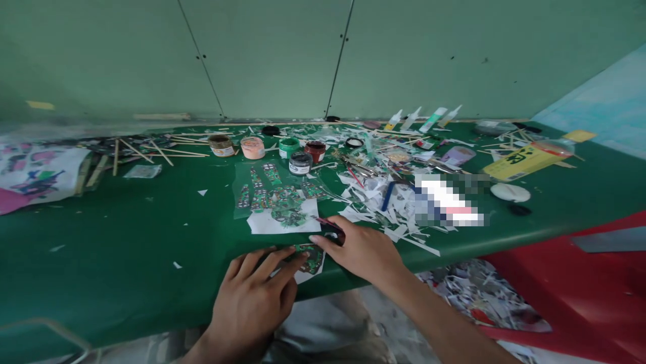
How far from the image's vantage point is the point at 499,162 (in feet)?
1.560

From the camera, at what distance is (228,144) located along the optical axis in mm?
380

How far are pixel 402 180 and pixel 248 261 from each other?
0.397 metres

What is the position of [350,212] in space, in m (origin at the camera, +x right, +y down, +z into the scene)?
(0.053, 0.079, 0.331)

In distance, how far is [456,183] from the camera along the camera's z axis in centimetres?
46.9

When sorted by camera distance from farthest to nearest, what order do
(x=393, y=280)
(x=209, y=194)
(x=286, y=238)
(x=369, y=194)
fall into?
1. (x=369, y=194)
2. (x=209, y=194)
3. (x=286, y=238)
4. (x=393, y=280)

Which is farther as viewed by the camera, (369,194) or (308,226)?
(369,194)

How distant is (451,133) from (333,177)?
62.2 cm

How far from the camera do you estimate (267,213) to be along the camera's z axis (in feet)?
0.965

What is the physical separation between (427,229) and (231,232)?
35.7 centimetres

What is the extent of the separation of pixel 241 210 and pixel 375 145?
0.469 m

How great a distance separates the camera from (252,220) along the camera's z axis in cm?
27.7

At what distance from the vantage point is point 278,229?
0.276 metres

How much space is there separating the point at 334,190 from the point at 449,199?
32.3 cm

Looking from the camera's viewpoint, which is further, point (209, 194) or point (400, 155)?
point (400, 155)

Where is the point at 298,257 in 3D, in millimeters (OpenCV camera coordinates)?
(-38, 148, 236)

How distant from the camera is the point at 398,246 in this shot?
0.978ft

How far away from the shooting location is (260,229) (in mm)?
269

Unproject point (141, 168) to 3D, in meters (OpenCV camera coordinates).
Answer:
(-0.406, -0.039, 0.323)

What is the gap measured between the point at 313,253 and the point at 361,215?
0.429 ft

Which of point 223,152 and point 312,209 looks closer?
point 312,209

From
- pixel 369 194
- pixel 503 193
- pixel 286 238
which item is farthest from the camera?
pixel 503 193

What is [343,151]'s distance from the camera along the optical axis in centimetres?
49.5
